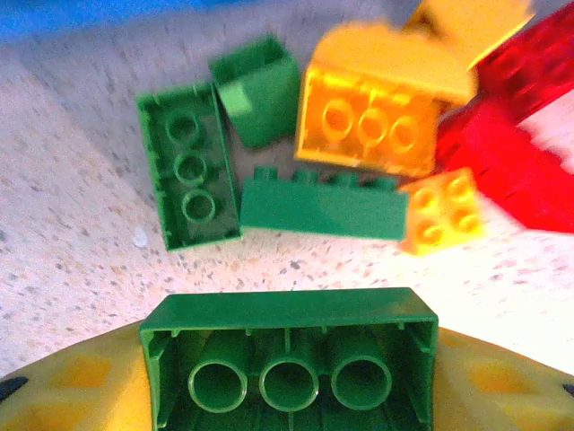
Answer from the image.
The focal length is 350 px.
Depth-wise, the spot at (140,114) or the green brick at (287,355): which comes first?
The green brick at (287,355).
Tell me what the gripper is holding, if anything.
The gripper is holding a green toy brick with its hollow underside facing the camera.
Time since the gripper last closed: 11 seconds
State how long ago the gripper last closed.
11 seconds
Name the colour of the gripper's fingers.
The gripper's fingers are yellow.
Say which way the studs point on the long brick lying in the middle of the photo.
Upward in the photo
